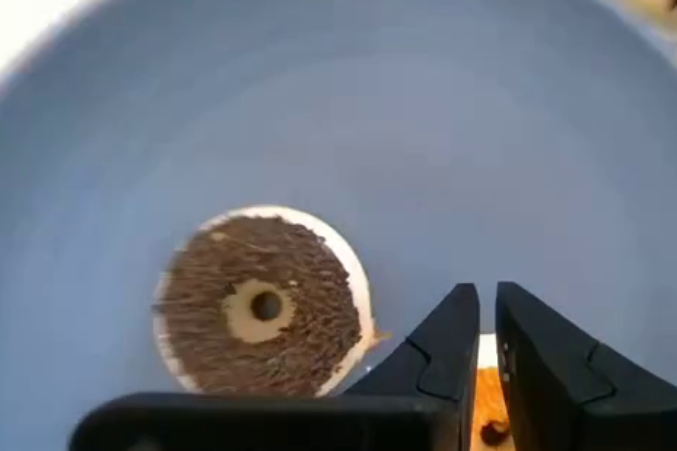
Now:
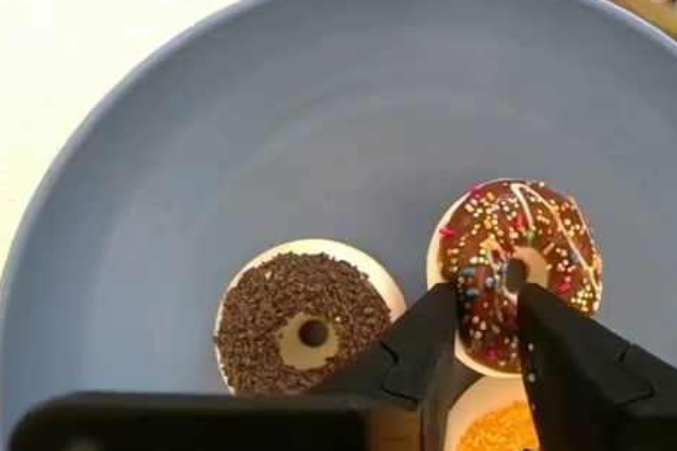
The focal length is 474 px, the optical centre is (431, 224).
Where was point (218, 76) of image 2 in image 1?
[168, 26]
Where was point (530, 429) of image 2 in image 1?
[494, 399]
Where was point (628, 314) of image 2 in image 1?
[589, 284]
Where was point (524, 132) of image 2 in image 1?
[483, 100]
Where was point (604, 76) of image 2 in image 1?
[560, 44]
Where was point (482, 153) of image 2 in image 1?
[442, 122]
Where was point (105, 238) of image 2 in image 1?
[35, 196]
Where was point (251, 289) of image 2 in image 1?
[198, 252]
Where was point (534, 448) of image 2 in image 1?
[499, 423]
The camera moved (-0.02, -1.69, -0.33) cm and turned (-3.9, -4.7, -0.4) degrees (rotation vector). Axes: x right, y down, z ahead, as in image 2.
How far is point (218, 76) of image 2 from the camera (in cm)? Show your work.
Match in image 1: (168, 26)
Lens distortion: small
Without the rotation = (168, 26) rotated by (3.9, 4.7, 0.4) degrees = (211, -6)
Shift in y = -6 - 76 = -82 px
Pixels from centre = -6 - 224 = -230 px
Depth = (focal length * move down - pixels from centre * move ahead) / shift = (474 * (-1.69) - (-230) * (-0.33)) / (-82) = (-801.06 - 75.9) / (-82) = -876.96 / (-82) = 10.7 cm
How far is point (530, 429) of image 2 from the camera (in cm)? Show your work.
Match in image 1: (494, 399)
Lens distortion: small
Without the rotation = (494, 399) rotated by (3.9, 4.7, 0.4) degrees = (531, 366)
Shift in y = 366 - 429 = -63 px
Pixels from centre = 366 - 224 = 142 px
Depth = (focal length * move down - pixels from centre * move ahead) / shift = (474 * (-1.69) - 142 * (-0.33)) / (-63) = (-801.06 - (-46.86)) / (-63) = -754.2 / (-63) = 12.0 cm
